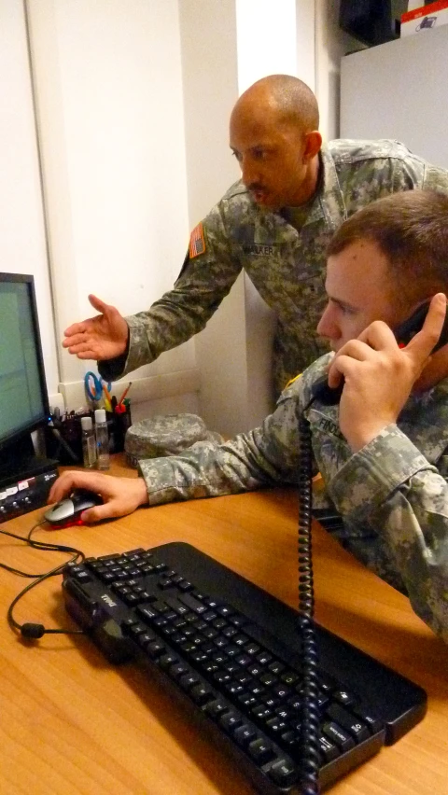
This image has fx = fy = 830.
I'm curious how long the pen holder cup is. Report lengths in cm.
9 centimetres
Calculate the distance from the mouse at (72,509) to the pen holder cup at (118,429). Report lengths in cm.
38 centimetres
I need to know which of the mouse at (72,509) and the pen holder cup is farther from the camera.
the pen holder cup
